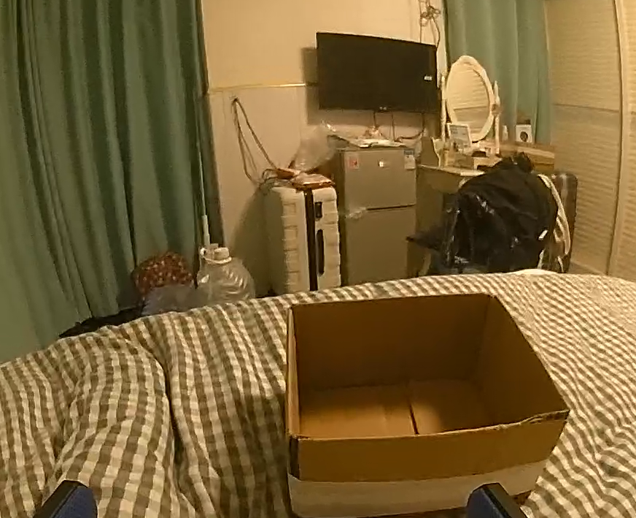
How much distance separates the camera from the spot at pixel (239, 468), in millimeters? about 380 millimeters
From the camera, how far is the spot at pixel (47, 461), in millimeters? about 373 millimeters
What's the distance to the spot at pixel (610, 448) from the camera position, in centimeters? about 35.9 centimeters
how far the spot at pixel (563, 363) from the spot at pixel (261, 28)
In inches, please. about 80.0 inches
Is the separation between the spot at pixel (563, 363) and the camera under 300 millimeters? nope
